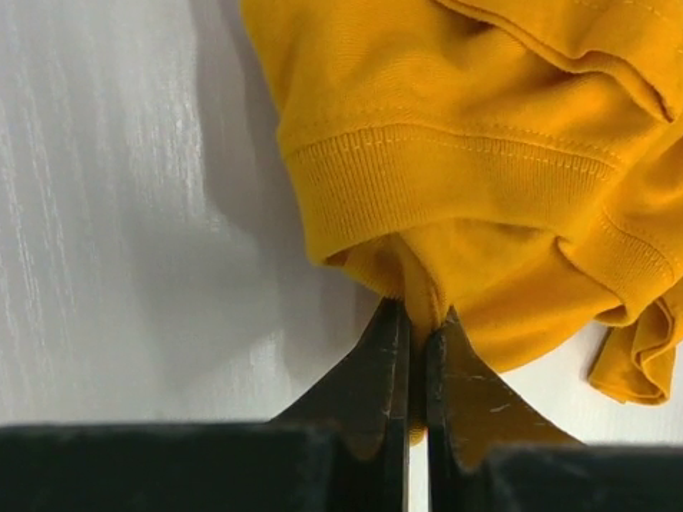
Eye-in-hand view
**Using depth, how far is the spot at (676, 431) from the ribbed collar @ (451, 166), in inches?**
8.5

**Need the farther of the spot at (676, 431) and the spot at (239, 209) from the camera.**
spot at (676, 431)

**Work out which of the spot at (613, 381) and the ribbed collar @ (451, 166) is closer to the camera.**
ribbed collar @ (451, 166)

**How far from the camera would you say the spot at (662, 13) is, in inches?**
5.0

